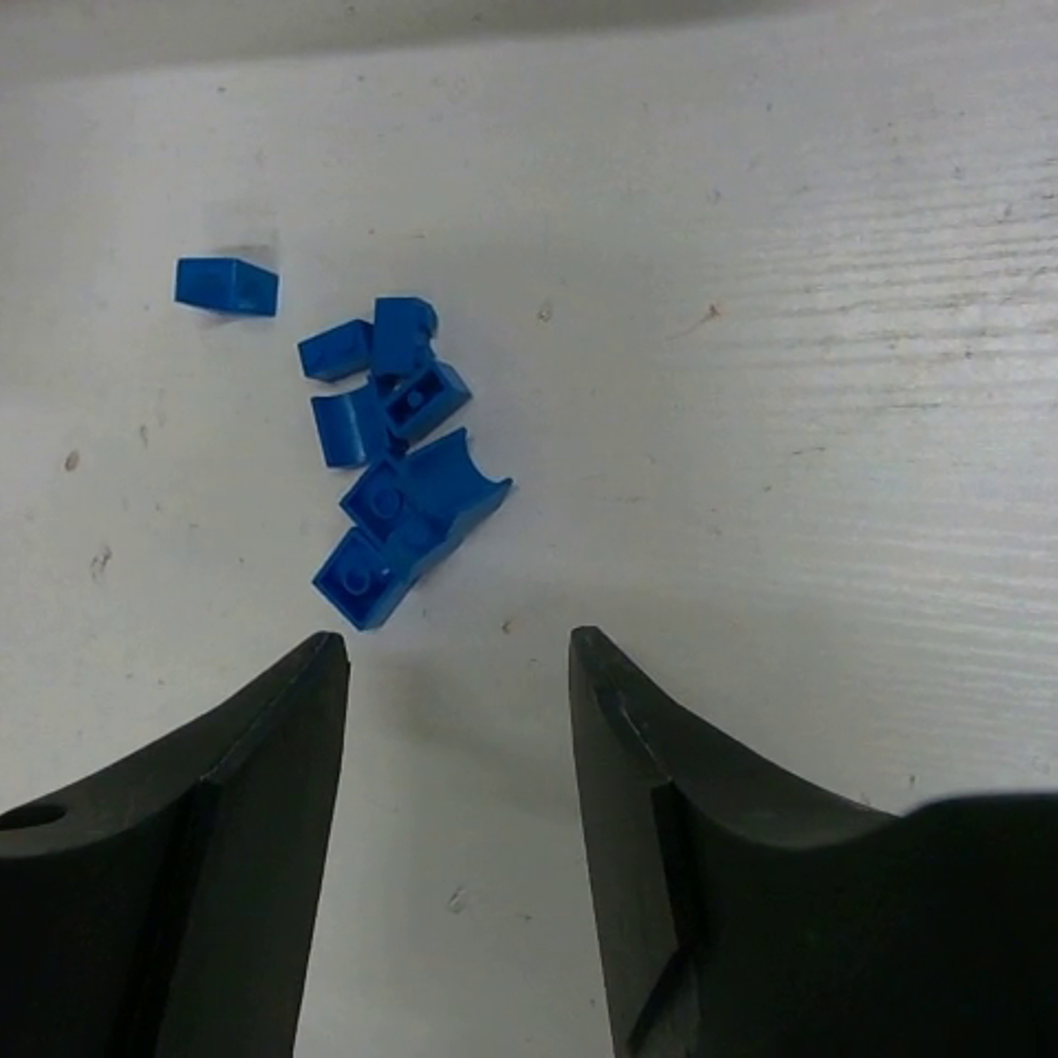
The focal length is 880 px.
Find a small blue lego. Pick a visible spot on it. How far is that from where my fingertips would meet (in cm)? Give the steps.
Where the fingertips would meet: at (456, 648), depth ≈ 14.9 cm
Small blue lego: at (221, 285), depth ≈ 18.7 cm
Forward = object depth - fingertip depth = 18.7 - 14.9 = 3.8 cm
Right of the fingertips ≈ -5.2 cm
Down from the fingertips ≈ -7.3 cm
Total distance = √(forward² + right² + down²) = √(3.8² + (-5.2)² + (-7.3)²) = 9.7 cm
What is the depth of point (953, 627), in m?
0.149
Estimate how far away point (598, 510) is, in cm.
17.1
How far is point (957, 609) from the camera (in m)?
0.149
